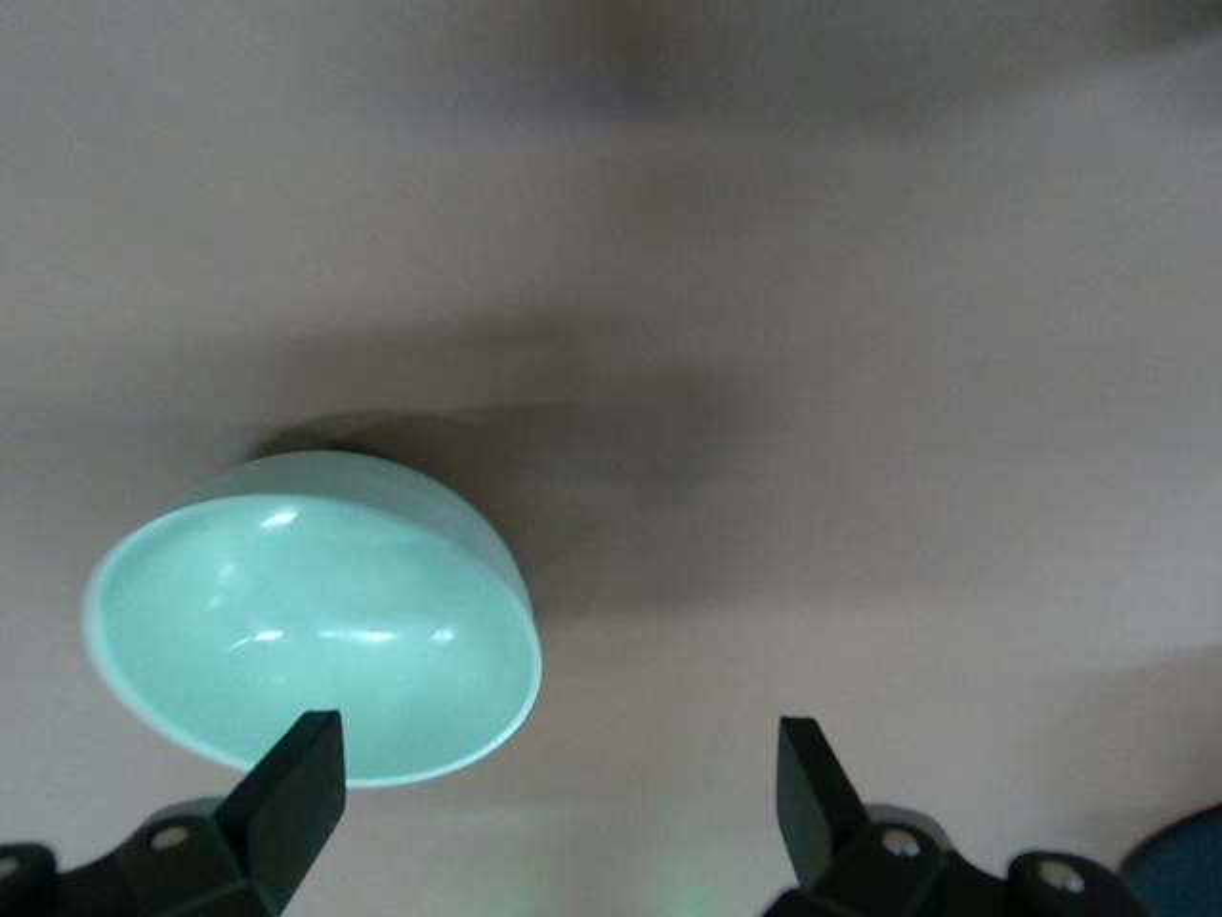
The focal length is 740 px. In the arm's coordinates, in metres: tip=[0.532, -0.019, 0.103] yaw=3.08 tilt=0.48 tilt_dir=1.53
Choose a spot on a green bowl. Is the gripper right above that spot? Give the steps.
Green bowl: pixel (316, 640)
Spot straight below the gripper: (576, 463)
Gap right in the picture ≈ -0.102 m
Gap up in the picture ≈ -0.069 m
Picture right, in the arm's axes = (cos(yaw), sin(yaw)) = (cos(3.08), sin(3.08)) = (-0.998, 0.062)
Picture up, in the arm's axes = (-sin(yaw), cos(yaw)) = (-0.062, -0.998)
Move = gap right × picture right + gap up × picture up = -0.102 × (-0.998, 0.062) + (-0.069) × (-0.062, -0.998) = (0.106, 0.063) m
Target = tip + move = (0.532, -0.019) + (0.106, 0.063) = (0.638, 0.044) m
Length of the move = √(0.106² + 0.063²) = 0.123 m
Lined up (within 0.02 m)? 0.123 ≥ 0.02, so no
